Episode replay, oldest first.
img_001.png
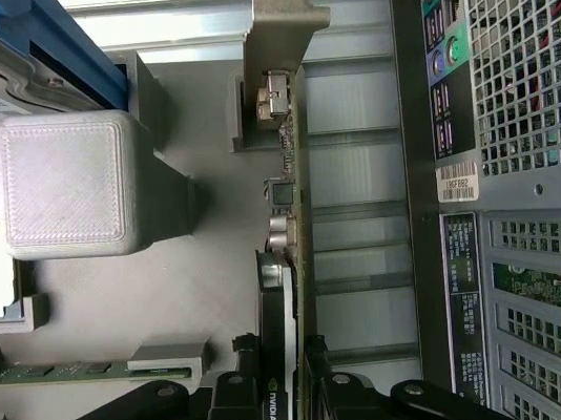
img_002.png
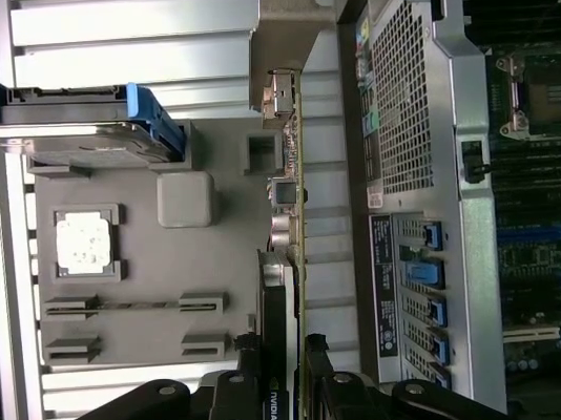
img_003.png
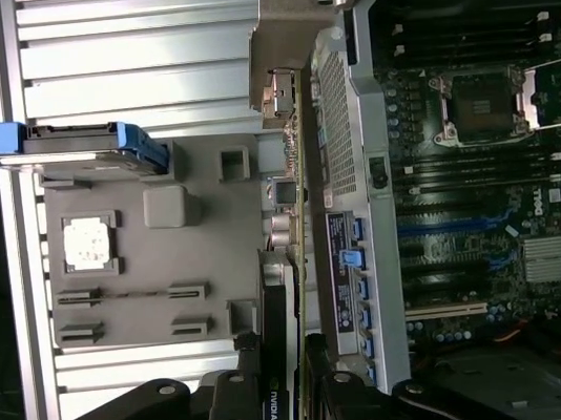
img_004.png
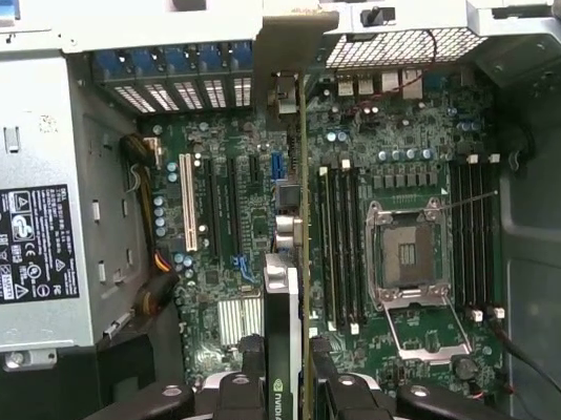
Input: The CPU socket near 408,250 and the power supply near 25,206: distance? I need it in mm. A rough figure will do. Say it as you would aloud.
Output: Three hundred thirteen millimetres
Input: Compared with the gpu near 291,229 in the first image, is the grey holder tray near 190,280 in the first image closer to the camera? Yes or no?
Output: No
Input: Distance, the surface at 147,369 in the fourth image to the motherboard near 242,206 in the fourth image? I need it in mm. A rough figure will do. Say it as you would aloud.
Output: One hundred sixty-six millimetres
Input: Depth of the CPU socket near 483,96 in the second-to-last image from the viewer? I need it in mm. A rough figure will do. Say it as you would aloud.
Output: Four hundred twenty-three millimetres
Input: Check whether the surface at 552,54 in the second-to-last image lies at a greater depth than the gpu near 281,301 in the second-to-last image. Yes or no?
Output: Yes
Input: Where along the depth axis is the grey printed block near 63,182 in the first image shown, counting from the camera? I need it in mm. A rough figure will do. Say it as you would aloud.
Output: Seventy-eight millimetres
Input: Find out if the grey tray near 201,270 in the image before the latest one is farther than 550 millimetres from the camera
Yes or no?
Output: No
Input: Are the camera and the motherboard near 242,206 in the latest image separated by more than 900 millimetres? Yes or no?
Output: No
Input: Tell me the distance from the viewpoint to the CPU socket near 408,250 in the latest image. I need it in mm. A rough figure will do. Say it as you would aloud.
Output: Three hundred ninety-one millimetres
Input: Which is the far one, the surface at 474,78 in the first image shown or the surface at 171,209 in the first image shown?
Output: The surface at 474,78 in the first image shown
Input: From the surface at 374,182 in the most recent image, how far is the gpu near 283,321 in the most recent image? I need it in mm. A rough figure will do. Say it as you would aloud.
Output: Two hundred seventy-four millimetres
